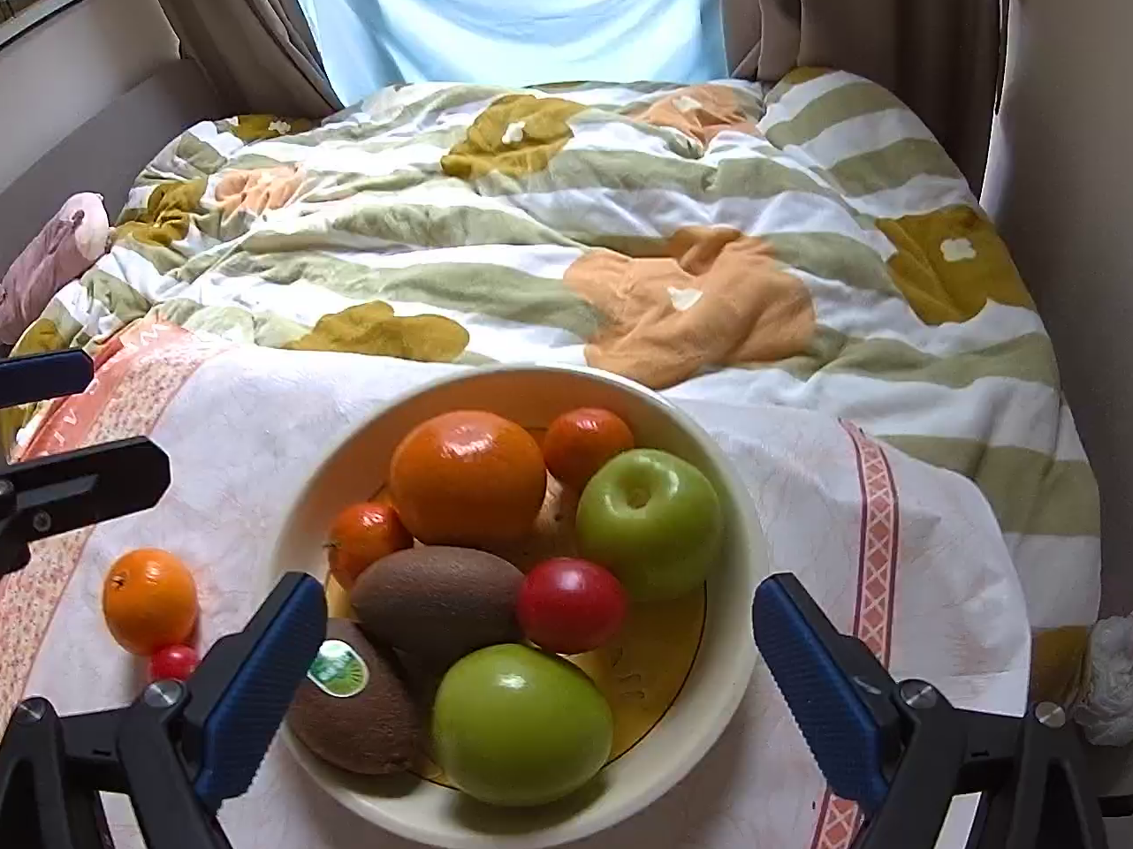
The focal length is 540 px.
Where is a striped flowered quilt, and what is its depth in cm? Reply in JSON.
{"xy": [733, 242], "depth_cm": 58.4}
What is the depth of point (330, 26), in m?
1.181
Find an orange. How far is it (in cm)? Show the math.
Pixel: (468, 473)
Opposite edges: (389, 475), (546, 482)
Apparent size = √((546 - 389)² + (482 - 475)²) = 157 px
Real size ≈ 6.0 cm
Distance = focal length · real size / apparent size = 540 · 6.0 / 157 = 20.6 cm
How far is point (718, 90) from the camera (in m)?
0.848
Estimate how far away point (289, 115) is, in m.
1.301
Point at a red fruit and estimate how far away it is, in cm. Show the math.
Pixel: (571, 605)
Opposite edges: (517, 595), (623, 616)
Apparent size = √((623 - 517)² + (616 - 595)²) = 108 px
Real size ≈ 3.4 cm
Distance = focal length · real size / apparent size = 540 · 3.4 / 108 = 17.0 cm
